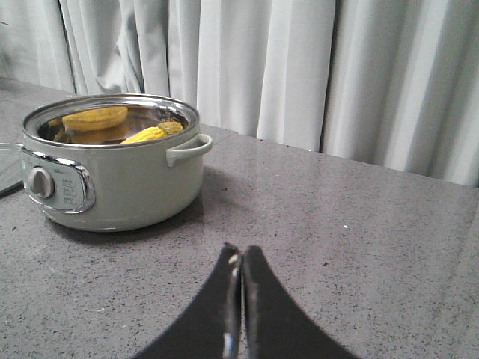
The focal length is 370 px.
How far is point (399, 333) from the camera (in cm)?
37.1
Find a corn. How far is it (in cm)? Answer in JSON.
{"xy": [152, 132], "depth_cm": 58.8}
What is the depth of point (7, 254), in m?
0.453
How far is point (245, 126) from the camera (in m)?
0.866
